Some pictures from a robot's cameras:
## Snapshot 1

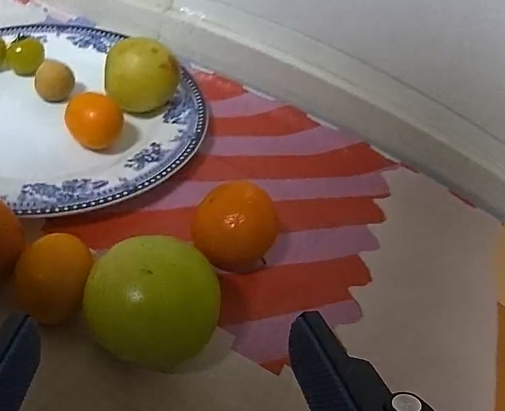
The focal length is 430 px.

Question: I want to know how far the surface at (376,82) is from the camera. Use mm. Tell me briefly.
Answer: Looks like 294 mm.

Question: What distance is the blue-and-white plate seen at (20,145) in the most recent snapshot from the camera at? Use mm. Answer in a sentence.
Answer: Its depth is about 216 mm.

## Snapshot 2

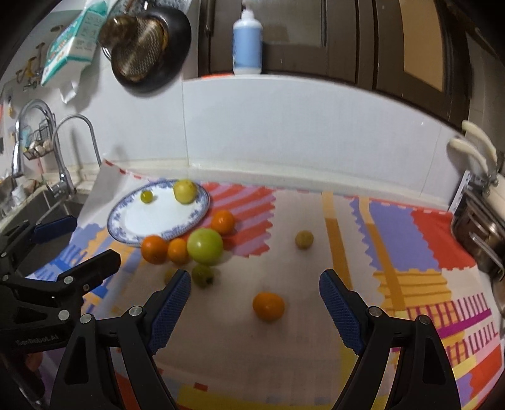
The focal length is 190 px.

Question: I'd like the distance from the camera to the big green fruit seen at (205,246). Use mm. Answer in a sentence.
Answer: It's 233 mm away.

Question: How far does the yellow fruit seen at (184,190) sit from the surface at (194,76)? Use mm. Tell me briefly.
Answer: Approximately 272 mm.

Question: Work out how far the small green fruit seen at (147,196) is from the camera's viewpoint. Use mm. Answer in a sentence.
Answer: It's about 366 mm away.

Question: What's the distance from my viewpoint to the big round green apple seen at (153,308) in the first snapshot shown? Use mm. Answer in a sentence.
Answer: The depth is 129 mm.

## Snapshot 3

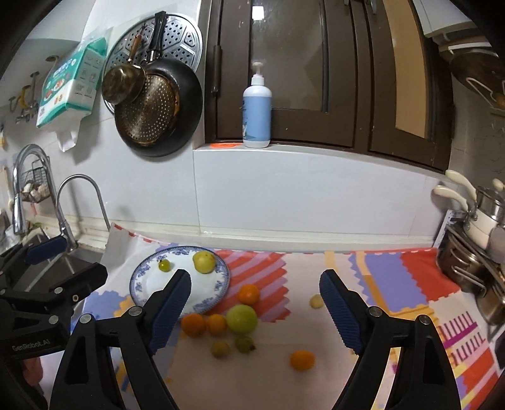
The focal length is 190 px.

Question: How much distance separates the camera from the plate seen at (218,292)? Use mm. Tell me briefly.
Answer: About 342 mm.

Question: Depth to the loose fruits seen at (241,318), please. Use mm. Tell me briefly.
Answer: Depth: 259 mm.

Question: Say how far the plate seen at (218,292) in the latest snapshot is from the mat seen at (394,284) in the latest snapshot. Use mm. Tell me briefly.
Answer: Looks like 399 mm.

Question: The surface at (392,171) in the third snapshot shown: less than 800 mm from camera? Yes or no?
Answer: Yes.

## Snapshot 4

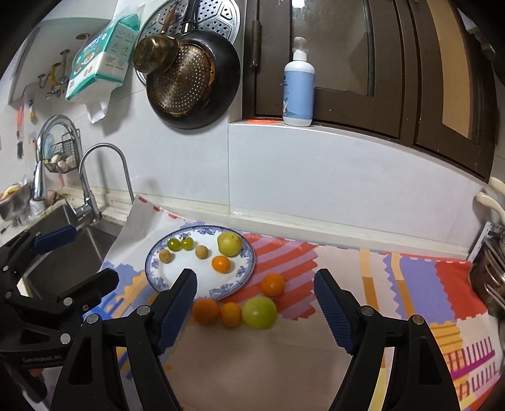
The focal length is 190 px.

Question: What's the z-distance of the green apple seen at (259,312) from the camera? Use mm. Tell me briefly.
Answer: 232 mm, roughly.

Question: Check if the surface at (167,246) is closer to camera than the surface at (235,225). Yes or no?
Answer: Yes.

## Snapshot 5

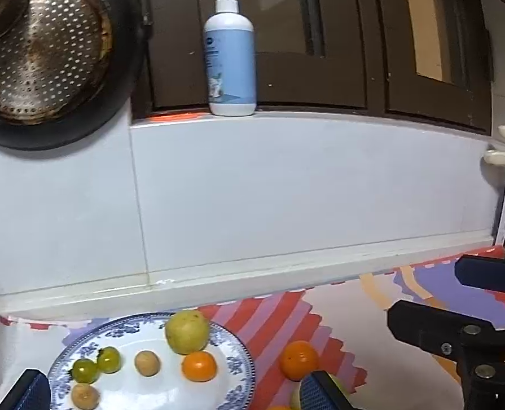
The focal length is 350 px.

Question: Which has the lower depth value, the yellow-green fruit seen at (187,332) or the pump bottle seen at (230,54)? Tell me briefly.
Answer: Should be the yellow-green fruit.

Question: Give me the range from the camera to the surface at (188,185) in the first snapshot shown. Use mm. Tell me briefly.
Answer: About 236 mm.

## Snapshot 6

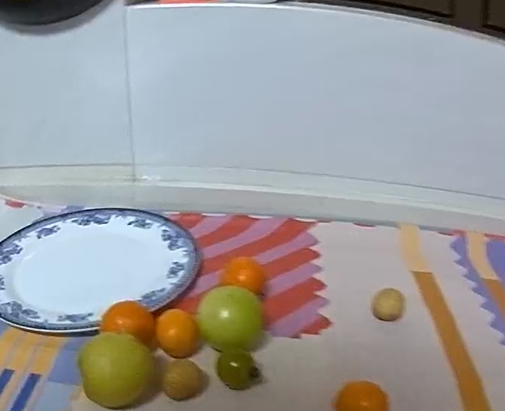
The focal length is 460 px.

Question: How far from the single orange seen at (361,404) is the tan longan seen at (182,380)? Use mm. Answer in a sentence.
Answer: I get 118 mm.

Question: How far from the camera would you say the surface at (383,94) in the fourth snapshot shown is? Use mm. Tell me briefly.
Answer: Looks like 286 mm.

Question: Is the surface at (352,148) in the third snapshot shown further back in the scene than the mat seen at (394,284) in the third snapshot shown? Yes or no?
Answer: Yes.

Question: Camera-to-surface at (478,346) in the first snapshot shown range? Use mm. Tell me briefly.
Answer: Somewhere near 216 mm.

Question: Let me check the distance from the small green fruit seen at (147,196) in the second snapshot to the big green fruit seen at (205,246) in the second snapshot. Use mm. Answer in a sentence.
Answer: The distance is about 228 mm.

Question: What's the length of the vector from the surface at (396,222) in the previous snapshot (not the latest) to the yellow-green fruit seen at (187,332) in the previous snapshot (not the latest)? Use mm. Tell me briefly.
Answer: About 379 mm.

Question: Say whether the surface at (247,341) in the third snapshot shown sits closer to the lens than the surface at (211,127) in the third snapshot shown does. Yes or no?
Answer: Yes.

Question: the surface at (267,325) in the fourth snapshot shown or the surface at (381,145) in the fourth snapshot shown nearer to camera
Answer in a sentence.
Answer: The surface at (267,325) in the fourth snapshot shown is closer.

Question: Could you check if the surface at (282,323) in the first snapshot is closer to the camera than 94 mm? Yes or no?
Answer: No.

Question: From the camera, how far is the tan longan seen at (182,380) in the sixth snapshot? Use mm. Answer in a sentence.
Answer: It's 281 mm away.

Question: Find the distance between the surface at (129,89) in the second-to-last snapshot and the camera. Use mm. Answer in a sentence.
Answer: The depth is 344 mm.

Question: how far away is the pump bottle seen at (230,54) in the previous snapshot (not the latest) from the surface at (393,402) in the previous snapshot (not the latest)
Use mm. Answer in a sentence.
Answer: They're about 415 mm apart.

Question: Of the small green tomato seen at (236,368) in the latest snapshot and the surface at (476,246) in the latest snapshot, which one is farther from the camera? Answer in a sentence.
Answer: That's the surface at (476,246) in the latest snapshot.

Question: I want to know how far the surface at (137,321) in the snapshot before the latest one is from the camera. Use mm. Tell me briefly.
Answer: Around 393 mm.

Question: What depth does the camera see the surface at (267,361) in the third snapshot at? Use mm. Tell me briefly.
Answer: Approximately 229 mm.

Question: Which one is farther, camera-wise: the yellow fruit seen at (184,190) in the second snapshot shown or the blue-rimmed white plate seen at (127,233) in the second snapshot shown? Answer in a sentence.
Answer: That would be the yellow fruit.

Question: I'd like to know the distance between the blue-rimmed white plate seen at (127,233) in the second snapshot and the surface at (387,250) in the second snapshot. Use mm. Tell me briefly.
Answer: Roughly 456 mm in a straight line.

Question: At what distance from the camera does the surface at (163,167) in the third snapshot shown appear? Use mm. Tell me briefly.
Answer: Looks like 401 mm.

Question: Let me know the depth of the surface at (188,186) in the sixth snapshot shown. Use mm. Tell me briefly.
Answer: Somewhere near 517 mm.

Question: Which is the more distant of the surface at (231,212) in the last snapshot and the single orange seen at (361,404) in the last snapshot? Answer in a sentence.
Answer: The surface at (231,212) in the last snapshot is the farther one.

